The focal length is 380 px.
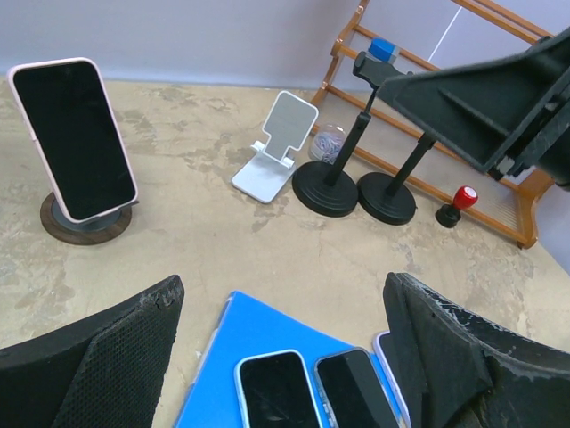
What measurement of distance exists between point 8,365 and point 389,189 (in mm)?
622

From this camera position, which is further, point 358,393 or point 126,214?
point 126,214

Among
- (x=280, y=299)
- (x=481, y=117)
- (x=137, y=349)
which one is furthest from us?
(x=280, y=299)

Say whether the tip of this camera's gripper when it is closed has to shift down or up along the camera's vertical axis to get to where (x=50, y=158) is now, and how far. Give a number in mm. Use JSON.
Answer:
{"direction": "up", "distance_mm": 78}

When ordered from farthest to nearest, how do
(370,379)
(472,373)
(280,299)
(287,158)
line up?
(287,158) > (280,299) > (370,379) > (472,373)

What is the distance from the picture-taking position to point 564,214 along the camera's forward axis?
2.404ft

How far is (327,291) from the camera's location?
500mm

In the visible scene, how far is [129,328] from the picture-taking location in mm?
105

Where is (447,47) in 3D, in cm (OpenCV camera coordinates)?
(38.8, -39.6, 88.6)

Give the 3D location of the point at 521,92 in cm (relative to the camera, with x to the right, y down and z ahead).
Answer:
(13.0, -6.7, 20.2)

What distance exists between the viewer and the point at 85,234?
1.436ft

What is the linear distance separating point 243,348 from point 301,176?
29.8 centimetres

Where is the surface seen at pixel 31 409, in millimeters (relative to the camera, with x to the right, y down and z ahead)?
(-45, 35, 70)

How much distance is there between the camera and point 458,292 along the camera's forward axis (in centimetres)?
57.3

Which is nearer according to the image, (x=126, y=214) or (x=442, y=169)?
(x=126, y=214)

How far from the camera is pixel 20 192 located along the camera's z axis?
0.459m

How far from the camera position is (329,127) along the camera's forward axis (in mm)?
691

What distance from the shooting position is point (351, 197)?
2.020 feet

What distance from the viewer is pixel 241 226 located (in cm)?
52.6

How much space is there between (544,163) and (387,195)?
41.2cm

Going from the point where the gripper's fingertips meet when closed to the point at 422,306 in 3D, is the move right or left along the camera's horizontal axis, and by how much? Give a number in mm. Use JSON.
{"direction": "right", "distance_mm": 40}

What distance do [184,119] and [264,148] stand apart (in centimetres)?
15.5

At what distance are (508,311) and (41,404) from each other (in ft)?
2.154

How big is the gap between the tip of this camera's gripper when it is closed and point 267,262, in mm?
355

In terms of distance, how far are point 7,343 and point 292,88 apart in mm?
670

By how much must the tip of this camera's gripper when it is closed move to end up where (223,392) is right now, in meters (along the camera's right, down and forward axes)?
(-0.060, 0.143, 0.217)
